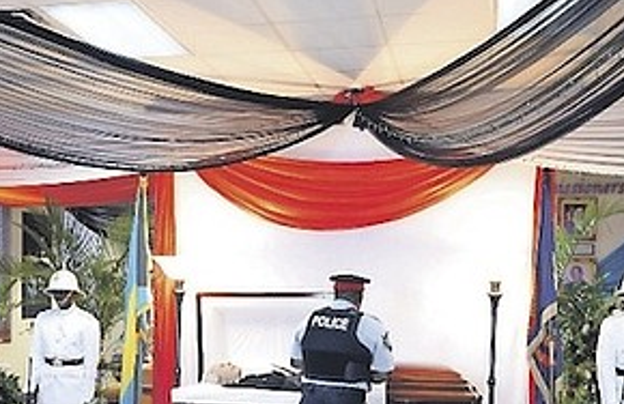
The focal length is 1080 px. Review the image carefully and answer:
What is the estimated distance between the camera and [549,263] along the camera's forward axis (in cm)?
698

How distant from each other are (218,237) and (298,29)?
2439 mm

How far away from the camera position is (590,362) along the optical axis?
8982 millimetres

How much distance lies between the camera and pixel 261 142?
511 cm

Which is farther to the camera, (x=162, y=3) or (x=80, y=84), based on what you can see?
(x=162, y=3)

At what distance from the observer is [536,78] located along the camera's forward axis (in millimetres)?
3554

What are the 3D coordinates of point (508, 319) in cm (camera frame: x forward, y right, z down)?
(713, 127, 76)

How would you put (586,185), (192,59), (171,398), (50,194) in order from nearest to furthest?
(192,59)
(171,398)
(50,194)
(586,185)

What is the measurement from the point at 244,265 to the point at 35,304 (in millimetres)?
5359

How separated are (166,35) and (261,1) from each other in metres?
0.73

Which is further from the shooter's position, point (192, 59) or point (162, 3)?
point (192, 59)

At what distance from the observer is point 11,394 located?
8.59 metres

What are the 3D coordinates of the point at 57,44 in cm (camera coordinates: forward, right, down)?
(341, -80, -50)

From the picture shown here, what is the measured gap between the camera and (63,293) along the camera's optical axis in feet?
23.2

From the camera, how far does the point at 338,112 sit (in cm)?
510

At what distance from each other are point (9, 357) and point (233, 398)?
5.66m

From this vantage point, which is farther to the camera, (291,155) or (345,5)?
(291,155)

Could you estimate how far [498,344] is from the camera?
714 cm

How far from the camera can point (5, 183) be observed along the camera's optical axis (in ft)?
20.9

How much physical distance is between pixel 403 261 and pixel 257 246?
99 cm

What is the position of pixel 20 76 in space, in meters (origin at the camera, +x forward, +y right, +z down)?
(3.57, -0.97, -0.42)

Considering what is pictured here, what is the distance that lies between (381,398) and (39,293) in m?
6.21

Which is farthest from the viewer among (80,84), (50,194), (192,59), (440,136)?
(50,194)
